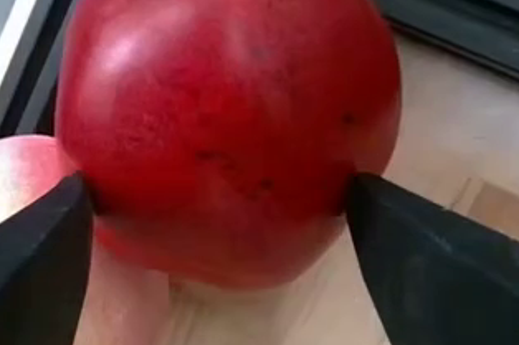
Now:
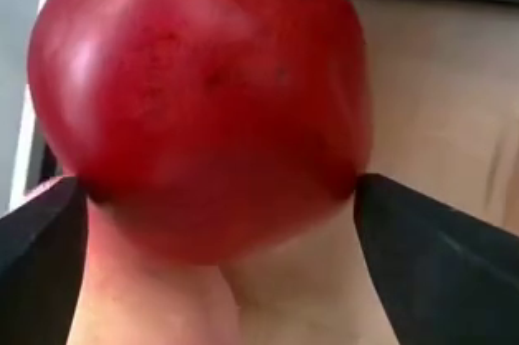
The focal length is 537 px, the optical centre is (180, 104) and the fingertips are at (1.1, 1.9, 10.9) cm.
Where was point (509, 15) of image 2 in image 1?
[498, 84]
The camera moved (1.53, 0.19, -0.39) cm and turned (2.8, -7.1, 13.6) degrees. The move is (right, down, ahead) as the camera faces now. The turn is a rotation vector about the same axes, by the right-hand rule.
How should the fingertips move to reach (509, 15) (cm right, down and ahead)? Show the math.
Same point in image 1: (498, 84)
Lens distortion: small
With the camera's turn undone = (498, 84) rotated by (-2.8, 7.1, -13.6) degrees = (581, 21)
Disparity in x = 581 - 509 = 72 px
Pixels from centre = 581 - 180 = 401 px
Depth = (focal length × move right - pixels from centre × move ahead) / disparity = (537 × 1.53 - 401 × (-0.39)) / 72 = (821.61 - (-156.39)) / 72 = 978 / 72 = 13.6 cm
Right of the camera = (x - centre x) × depth / focal length = (509 - 180) × 13.6 / 537 = 8.3 cm
Down from the camera = (y - centre y) × depth / focal length = (15 - 104) × 13.6 / 537 = -2.3 cm
From the fingertips = (right, down, depth) - fingertips = (8.3, -2.3, 13.6) - (1.1, 1.9, 10.9) = (7.2, -4.2, 2.7) cm
Would closing now pinch that exact spot? no
